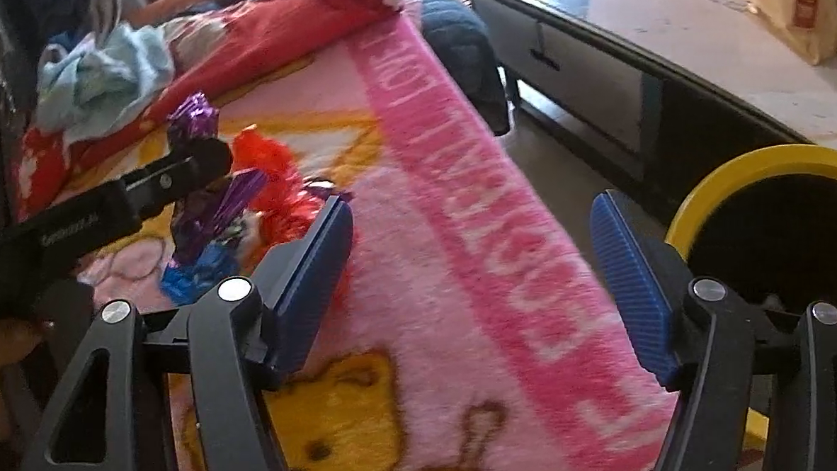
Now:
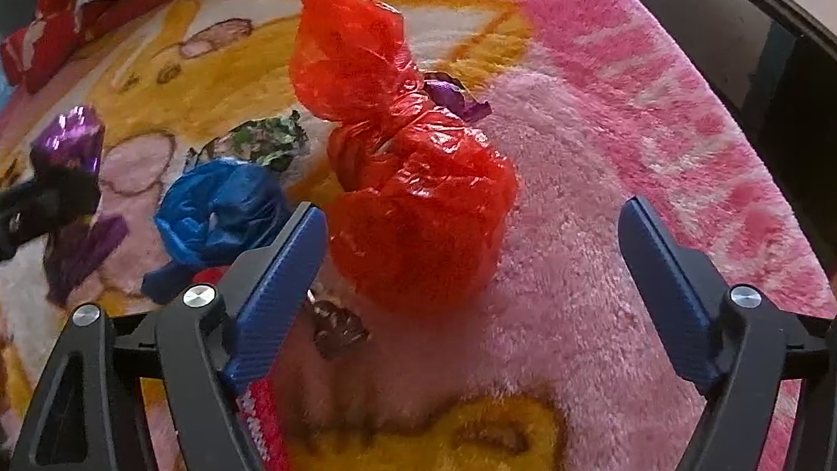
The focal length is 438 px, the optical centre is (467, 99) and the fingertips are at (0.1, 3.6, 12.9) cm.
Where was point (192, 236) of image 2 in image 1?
[185, 288]
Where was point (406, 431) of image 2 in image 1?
[307, 380]
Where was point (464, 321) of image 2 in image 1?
[335, 315]
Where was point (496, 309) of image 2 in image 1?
[353, 306]
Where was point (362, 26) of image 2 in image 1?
[267, 155]
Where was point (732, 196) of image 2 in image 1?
[505, 225]
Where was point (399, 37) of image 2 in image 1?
[288, 160]
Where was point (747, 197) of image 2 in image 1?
[514, 224]
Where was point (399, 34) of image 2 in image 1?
[288, 157]
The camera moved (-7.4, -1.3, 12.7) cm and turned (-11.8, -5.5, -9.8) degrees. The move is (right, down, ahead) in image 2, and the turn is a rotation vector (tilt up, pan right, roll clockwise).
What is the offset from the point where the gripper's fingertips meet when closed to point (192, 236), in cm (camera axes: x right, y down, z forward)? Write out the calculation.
In image 1: (185, 288)
Lens distortion: too large to triangulate
Estimated depth ~ 16.1 cm
Right of the camera ~ -12.3 cm
Down from the camera ~ 6.2 cm
From the fingertips = (right, down, depth) - fingertips = (-12.3, 6.2, 16.1) - (0.1, 3.6, 12.9) = (-12.4, 2.6, 3.2) cm
Between the fingers? no
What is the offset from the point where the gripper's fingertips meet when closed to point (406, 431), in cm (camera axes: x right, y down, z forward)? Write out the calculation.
In image 1: (307, 380)
Lens distortion: large, but it mostly cancels out here
Without the rotation = (307, 380) rotated by (11.8, 5.5, 9.8) degrees = (333, 237)
Disparity in y = 237 - 431 = -194 px
Pixels from centre = 237 - 99 = 138 px
Depth = (focal length * move down - pixels from centre * move ahead) / disparity = (438 * (-1.3) - 138 * 12.7) / (-194) = (-569.4 - 1752.6) / (-194) = -2322 / (-194) = 12.0 cm
Right of the camera ~ -2.1 cm
Down from the camera ~ 11.7 cm
From the fingertips = (right, down, depth) - fingertips = (-2.1, 11.7, 12.0) - (0.1, 3.6, 12.9) = (-2.2, 8.1, -0.9) cm
Between the fingers? no
